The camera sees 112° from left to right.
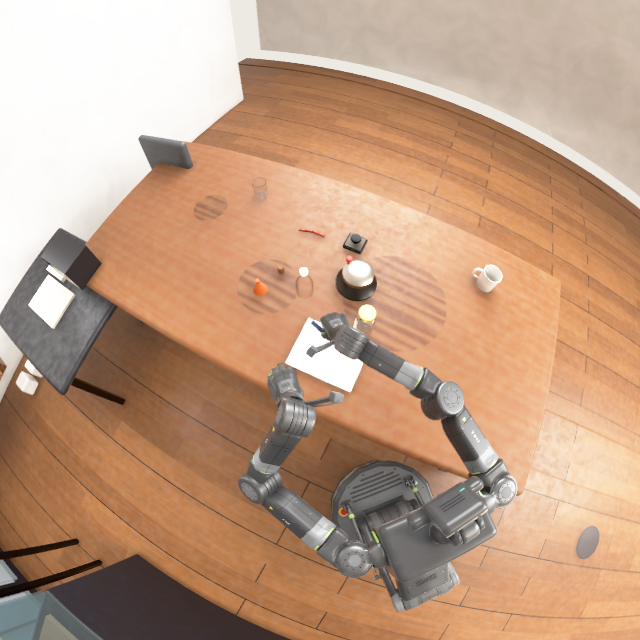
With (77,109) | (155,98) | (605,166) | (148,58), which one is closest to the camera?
(77,109)

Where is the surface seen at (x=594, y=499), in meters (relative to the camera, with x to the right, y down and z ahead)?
(1.979, 1.294, 1.511)

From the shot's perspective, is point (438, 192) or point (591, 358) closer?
point (591, 358)

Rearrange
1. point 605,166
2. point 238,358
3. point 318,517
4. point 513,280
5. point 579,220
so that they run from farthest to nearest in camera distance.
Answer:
point 605,166, point 579,220, point 513,280, point 238,358, point 318,517

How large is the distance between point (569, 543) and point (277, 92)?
515.5 cm

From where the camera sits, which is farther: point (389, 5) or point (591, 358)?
point (389, 5)

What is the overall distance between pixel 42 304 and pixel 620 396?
13.378ft

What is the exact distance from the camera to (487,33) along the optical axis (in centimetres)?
248.9

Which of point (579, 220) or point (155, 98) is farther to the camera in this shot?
point (579, 220)

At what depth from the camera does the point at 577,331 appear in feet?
6.702

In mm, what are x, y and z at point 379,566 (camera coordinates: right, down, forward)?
(150, 620, 652)

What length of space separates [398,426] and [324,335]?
1.476ft

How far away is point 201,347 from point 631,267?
4.032m

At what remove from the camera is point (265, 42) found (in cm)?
380.9

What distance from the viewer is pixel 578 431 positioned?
1.729 meters

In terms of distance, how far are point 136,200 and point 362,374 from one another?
1.510 metres

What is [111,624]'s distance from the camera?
0.709m

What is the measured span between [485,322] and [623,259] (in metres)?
2.847

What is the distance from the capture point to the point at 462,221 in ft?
7.962

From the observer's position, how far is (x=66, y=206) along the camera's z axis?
6.098 feet

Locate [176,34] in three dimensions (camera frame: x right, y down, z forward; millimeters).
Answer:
(-1226, -2439, 1845)

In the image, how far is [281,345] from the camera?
1.222m

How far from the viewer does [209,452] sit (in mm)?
1708
